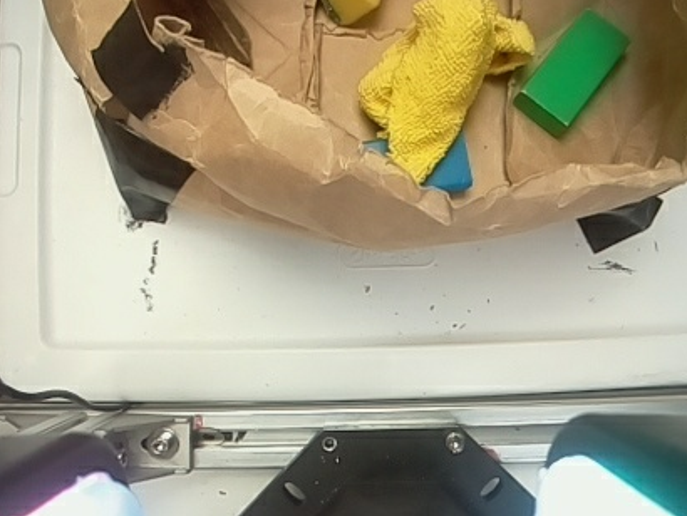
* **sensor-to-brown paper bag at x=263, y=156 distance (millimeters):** 164
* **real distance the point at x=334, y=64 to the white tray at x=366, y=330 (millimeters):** 138
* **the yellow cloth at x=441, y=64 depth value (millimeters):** 243
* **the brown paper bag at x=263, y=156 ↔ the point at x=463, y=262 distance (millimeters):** 147
